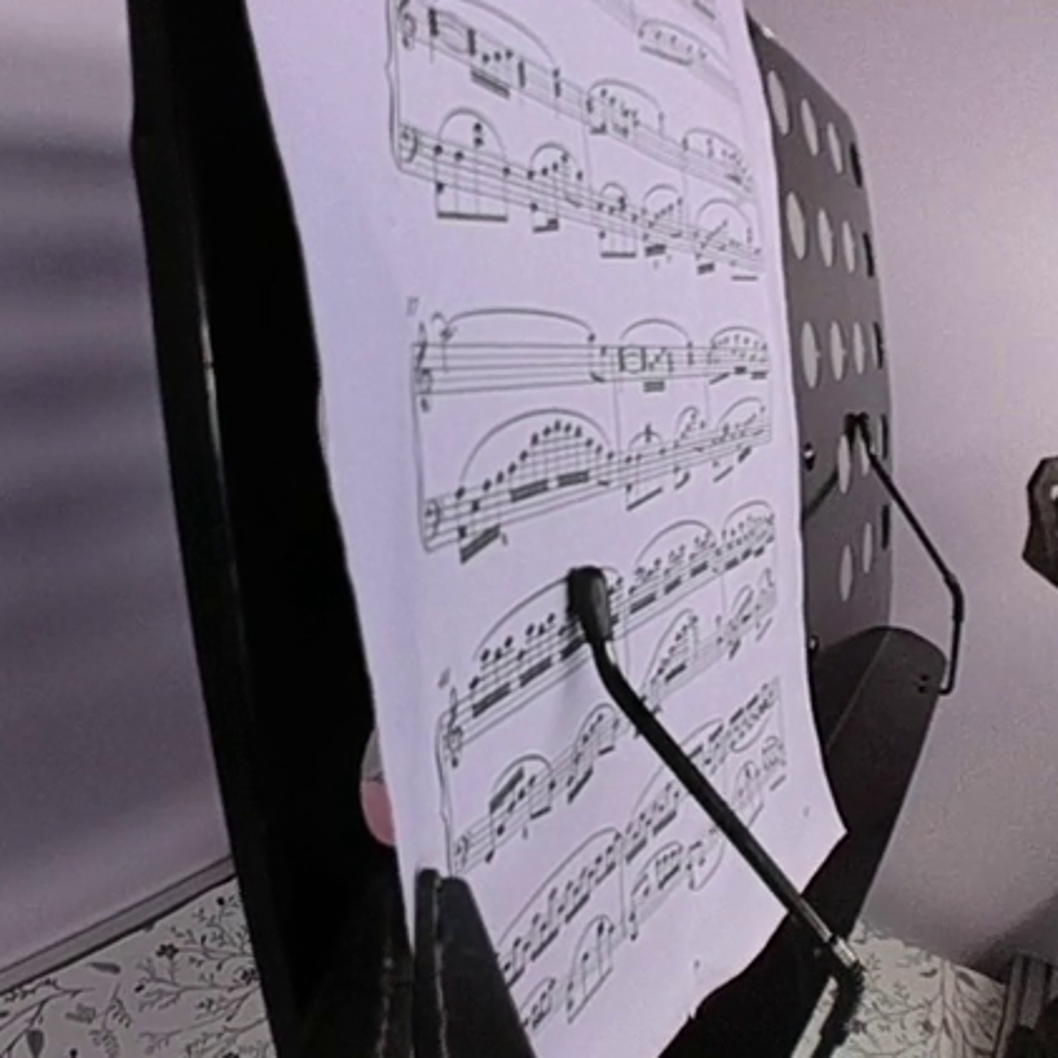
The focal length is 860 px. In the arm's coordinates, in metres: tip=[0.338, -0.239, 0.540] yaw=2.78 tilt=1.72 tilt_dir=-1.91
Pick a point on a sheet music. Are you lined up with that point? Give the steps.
Sheet music: at (513, 94)
Where the gripper would land if lowered straight down: (412, 912)
Gap right in the image ≈ 0.002 m
Gap up in the image ≈ 0.060 m
Image right, in the arm's axes = (cos(yaw), sin(yaw)) = (cos(2.78), sin(2.78)) = (-0.935, 0.354)
Image up, in the arm's axes = (-sin(yaw), cos(yaw)) = (-0.354, -0.935)
Move = gap right × image right + gap up × image up = 0.002 × (-0.935, 0.354) + 0.060 × (-0.354, -0.935) = (-0.023, -0.055) m
Target = tip + move = (0.338, -0.239) + (-0.023, -0.055) = (0.315, -0.294) m
Distance to move = √((-0.023)² + (-0.055)²) = 0.060 m
Lined up (within 0.02 m)? 0.060 ≥ 0.02, so no
